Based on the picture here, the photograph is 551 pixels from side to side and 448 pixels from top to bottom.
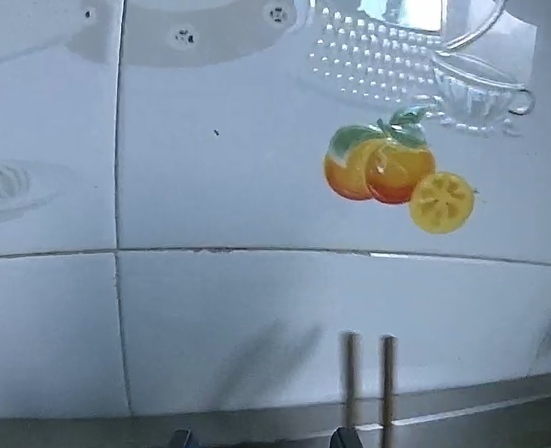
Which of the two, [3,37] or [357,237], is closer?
[3,37]

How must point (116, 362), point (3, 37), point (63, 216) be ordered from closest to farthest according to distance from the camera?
point (3, 37)
point (63, 216)
point (116, 362)

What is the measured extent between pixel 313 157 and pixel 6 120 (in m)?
0.146

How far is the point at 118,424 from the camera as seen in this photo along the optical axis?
230 millimetres

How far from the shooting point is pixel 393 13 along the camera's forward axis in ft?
0.645

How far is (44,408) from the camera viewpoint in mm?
220

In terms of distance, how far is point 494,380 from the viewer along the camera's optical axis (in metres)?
0.314

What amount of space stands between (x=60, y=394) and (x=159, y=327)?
0.255 feet

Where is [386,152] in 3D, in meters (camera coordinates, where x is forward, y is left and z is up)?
(0.223, -0.058, 0.039)

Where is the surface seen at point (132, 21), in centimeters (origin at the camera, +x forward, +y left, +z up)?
(17.0, 6.0, 9.2)

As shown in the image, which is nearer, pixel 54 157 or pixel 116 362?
pixel 54 157

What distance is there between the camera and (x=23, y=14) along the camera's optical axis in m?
0.154

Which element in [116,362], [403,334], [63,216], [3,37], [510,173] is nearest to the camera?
[3,37]

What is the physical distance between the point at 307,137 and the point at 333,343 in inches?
4.95

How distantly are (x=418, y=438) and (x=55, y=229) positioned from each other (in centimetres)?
27.0

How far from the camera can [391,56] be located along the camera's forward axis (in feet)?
0.672

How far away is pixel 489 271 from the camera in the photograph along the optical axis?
270 millimetres

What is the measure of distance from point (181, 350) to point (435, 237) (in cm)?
16.2

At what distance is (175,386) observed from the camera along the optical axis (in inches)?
9.38

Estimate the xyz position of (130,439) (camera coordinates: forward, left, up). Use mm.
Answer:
(220, 85, -122)

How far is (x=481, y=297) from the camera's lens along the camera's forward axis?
0.905ft

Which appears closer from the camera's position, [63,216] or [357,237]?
[63,216]

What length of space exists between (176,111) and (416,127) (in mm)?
121
